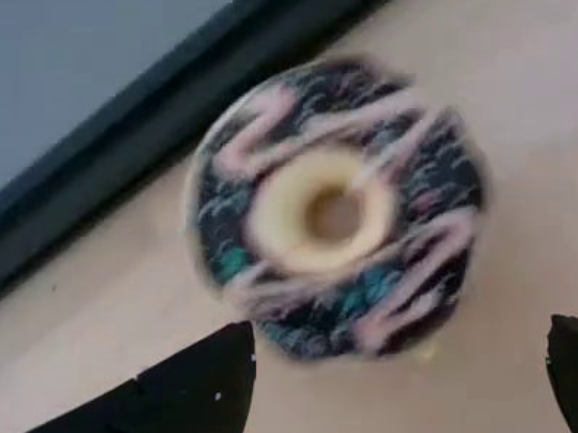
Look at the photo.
Centering the claw on the donut at (x=335, y=147) means moving it 1 cm to the left and 4 cm up.
